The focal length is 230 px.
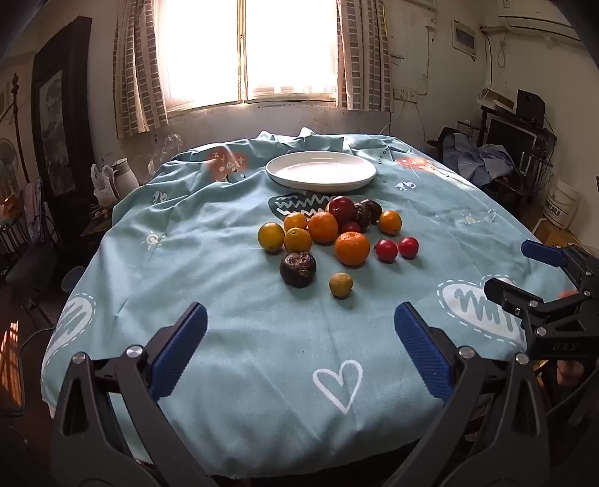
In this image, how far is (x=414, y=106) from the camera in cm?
121.0

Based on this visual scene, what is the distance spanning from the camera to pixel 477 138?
1.204m

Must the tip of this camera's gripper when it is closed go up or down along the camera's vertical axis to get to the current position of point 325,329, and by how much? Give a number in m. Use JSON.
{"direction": "down", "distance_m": 0.056}

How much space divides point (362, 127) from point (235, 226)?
1.243 m

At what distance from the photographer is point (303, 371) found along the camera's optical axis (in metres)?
0.172

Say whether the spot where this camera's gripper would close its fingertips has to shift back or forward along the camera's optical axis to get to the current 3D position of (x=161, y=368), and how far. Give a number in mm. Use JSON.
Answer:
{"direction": "back", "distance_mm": 70}

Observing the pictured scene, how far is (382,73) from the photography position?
37.68 inches

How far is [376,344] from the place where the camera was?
0.193m

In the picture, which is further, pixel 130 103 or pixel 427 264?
pixel 130 103

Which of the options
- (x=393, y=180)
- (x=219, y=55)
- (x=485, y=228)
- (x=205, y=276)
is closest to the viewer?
(x=205, y=276)

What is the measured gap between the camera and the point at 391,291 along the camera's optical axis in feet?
0.830

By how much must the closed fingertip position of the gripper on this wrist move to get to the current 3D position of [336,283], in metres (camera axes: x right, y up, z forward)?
(0.041, -0.015, 0.116)

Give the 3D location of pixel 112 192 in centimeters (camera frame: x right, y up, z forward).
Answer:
(-88.8, 21.4, 81.2)

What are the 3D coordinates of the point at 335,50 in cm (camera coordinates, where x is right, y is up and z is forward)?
(19.8, 103.0, 94.3)

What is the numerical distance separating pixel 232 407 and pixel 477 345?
24.0cm

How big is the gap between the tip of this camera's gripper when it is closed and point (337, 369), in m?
0.094

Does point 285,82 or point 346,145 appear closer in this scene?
point 346,145

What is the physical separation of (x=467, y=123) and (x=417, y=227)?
5.088 ft

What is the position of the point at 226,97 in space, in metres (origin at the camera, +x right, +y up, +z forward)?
(-0.408, 0.786, 1.067)

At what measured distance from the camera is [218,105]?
3.555 feet

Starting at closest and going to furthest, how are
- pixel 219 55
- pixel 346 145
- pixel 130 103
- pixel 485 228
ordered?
1. pixel 485 228
2. pixel 346 145
3. pixel 130 103
4. pixel 219 55

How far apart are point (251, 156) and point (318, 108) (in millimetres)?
848

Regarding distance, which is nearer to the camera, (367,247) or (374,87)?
(367,247)

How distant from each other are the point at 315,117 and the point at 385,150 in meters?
0.736

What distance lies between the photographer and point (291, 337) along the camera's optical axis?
20.6 centimetres

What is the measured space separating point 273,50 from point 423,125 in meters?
1.078

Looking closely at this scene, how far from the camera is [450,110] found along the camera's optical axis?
3.895 ft
